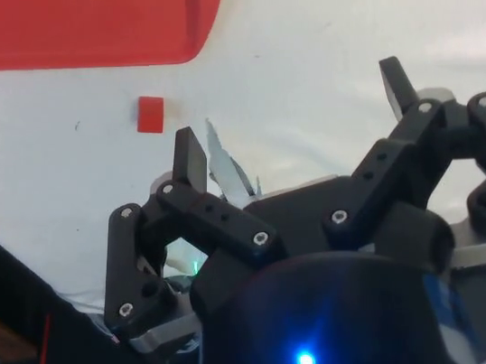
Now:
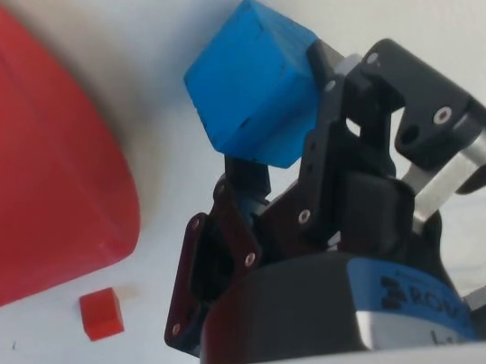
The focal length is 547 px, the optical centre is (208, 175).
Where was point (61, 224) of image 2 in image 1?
[158, 14]
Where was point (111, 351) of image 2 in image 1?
[137, 170]
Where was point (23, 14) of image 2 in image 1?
out of view
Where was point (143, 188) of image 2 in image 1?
[219, 8]
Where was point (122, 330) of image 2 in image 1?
[162, 130]
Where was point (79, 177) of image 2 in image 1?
out of view
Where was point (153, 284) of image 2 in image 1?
[192, 109]
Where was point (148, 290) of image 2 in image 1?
[186, 115]
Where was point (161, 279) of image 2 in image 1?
[199, 108]
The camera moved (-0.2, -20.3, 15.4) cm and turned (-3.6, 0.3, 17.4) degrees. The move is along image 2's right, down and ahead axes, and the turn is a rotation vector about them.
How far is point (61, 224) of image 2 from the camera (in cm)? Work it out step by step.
In image 1: (158, 14)
Lens distortion: small
Corrected for the turn = (158, 14) rotated by (3.6, -0.3, -17.4) degrees = (102, 0)
Shift in y = 0 − 224 = -224 px
Pixels from centre = 0 − 175 = -175 px
Depth = (focal length × move down − pixels from centre × move ahead) ÷ shift = (547 × (-20.3) − (-175) × 15.4) ÷ (-224) = (-11104.1 − (-2695)) ÷ (-224) = -8409.1 ÷ (-224) = 37.5 cm
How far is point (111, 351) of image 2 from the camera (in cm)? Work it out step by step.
In image 1: (137, 170)
Lens distortion: small
Corrected for the turn = (137, 170) rotated by (3.6, -0.3, -17.4) degrees = (131, 158)
Shift in y = 158 − 351 = -193 px
Pixels from centre = 158 − 175 = -17 px
Depth = (focal length × move down − pixels from centre × move ahead) ÷ shift = (547 × (-20.3) − (-17) × 15.4) ÷ (-193) = (-11104.1 − (-261.8)) ÷ (-193) = -10842.3 ÷ (-193) = 56.2 cm
